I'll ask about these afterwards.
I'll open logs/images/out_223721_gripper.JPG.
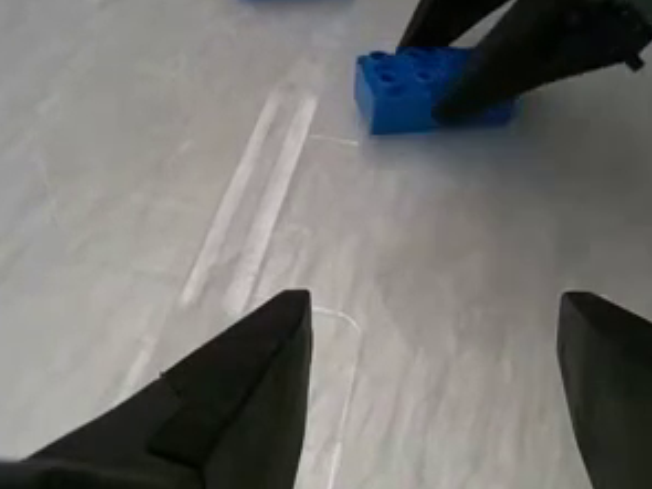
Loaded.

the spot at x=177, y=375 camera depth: 7.9 centimeters
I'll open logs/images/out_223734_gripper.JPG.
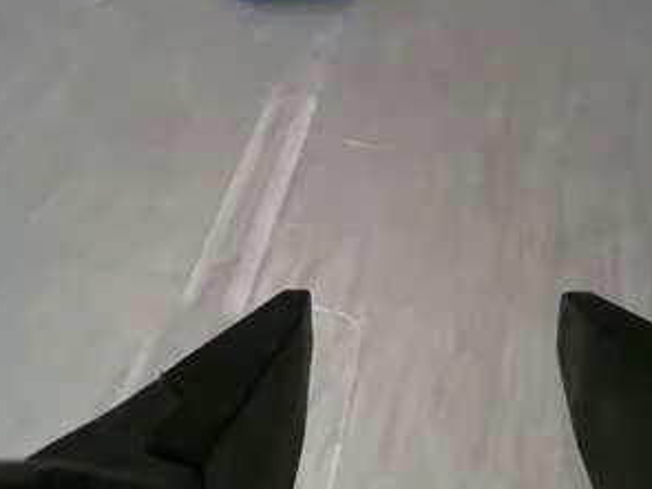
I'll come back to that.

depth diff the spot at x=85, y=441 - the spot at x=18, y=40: -27.3 centimeters
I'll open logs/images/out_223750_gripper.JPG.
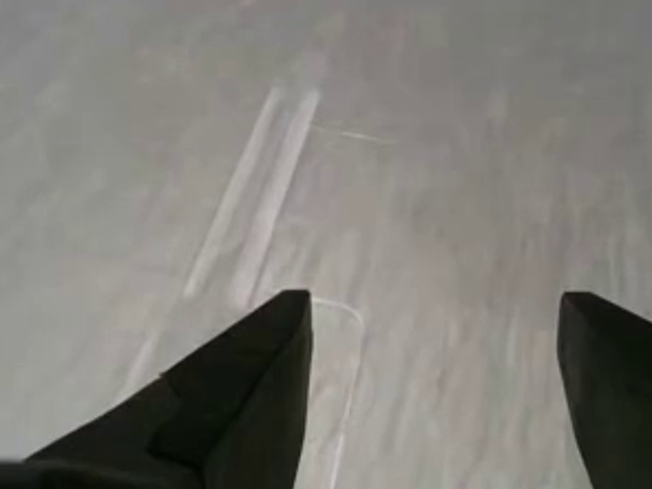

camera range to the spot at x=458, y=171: 28.6 centimeters
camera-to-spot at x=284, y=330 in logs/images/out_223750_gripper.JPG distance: 9.1 centimeters
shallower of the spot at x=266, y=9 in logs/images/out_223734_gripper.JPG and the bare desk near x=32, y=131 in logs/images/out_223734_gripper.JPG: the bare desk near x=32, y=131 in logs/images/out_223734_gripper.JPG
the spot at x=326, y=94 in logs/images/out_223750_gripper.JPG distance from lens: 31.5 centimeters
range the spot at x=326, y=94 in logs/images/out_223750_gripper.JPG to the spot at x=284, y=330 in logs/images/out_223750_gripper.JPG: 23.8 centimeters
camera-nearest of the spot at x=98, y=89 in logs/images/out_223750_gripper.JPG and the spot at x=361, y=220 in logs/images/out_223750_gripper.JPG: the spot at x=361, y=220 in logs/images/out_223750_gripper.JPG
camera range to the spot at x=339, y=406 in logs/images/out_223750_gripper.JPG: 21.8 centimeters
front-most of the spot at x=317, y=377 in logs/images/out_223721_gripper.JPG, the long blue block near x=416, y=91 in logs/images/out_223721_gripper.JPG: the spot at x=317, y=377 in logs/images/out_223721_gripper.JPG
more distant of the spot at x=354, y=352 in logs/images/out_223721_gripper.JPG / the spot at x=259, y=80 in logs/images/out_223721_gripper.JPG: the spot at x=259, y=80 in logs/images/out_223721_gripper.JPG
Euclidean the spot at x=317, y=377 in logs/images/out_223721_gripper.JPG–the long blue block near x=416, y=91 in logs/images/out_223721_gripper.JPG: 12.9 centimeters
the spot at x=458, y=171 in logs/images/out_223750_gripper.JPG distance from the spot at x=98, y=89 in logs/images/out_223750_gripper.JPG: 15.9 centimeters
